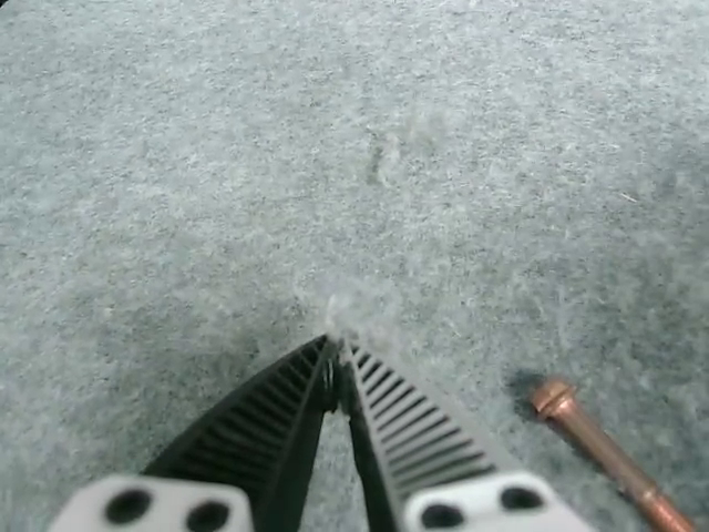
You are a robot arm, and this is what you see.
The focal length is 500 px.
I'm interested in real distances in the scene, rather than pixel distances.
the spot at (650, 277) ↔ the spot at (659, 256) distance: 13 mm.
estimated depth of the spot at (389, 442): 92 mm.
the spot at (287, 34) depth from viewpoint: 360 mm.
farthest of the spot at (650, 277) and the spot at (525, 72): The spot at (525, 72).
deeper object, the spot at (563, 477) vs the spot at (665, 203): The spot at (665, 203).
